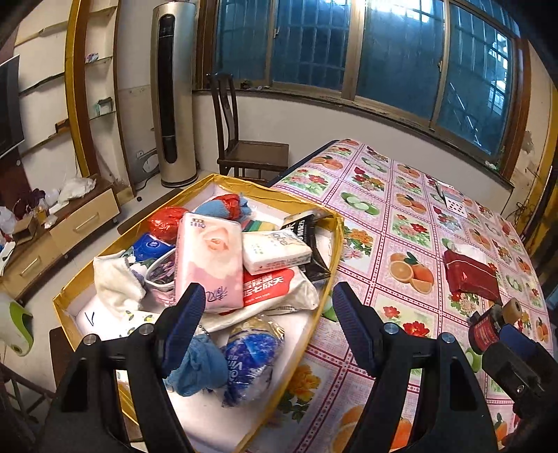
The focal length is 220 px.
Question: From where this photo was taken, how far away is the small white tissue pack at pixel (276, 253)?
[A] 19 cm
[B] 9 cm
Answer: [A] 19 cm

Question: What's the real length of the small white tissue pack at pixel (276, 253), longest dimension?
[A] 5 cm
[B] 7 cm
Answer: [B] 7 cm

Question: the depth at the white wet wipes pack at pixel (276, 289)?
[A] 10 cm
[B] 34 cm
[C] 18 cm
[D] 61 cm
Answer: [C] 18 cm

